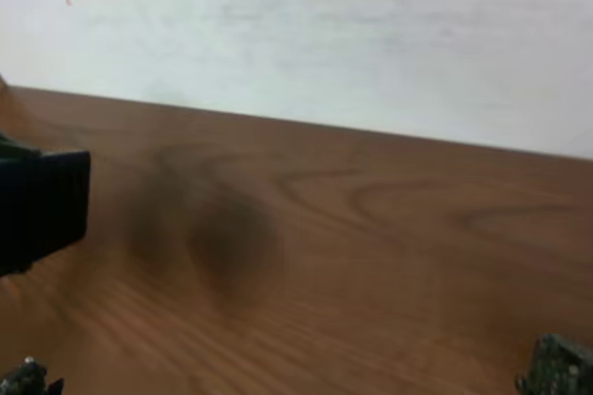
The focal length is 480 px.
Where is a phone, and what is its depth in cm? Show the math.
Pixel: (5, 209)
Opposite edges: (2, 159), (12, 273)
Apparent span = √((12 − 2)² + (273 − 159)²) = 114 px
Actual span ≈ 7.4 cm
Distance = focal length × actual span / apparent span = 480 × 7.4 / 114 = 31.2 cm
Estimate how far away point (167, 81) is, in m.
0.68
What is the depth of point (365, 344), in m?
0.39
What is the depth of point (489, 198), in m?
0.46
